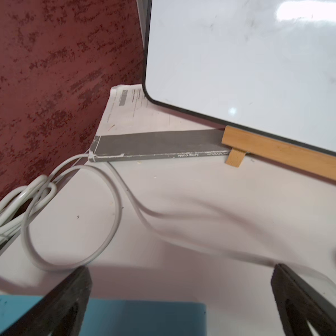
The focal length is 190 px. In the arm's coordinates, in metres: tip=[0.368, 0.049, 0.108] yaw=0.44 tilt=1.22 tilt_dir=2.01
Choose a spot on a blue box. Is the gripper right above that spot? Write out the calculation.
Blue box: pixel (94, 317)
Going straight down, the gripper lands at: (181, 307)
Error right in the image ≈ -0.055 m
Error up in the image ≈ -0.012 m
Image right, in the arm's axes = (cos(yaw), sin(yaw)) = (cos(0.44), sin(0.44)) = (0.905, 0.426)
Image up, in the arm's axes = (-sin(yaw), cos(yaw)) = (-0.426, 0.905)
Move = error right * image right + error up * image up = -0.055 * (0.905, 0.426) + (-0.012) * (-0.426, 0.905) = (-0.045, -0.034) m
Goal = tip + move = (0.368, 0.049) + (-0.045, -0.034) = (0.323, 0.015) m
Length of the move = sqrt((-0.045)^2 + (-0.034)^2) = 0.056 m
Lined up (within 0.02 m)? 0.056 >= 0.02, so no
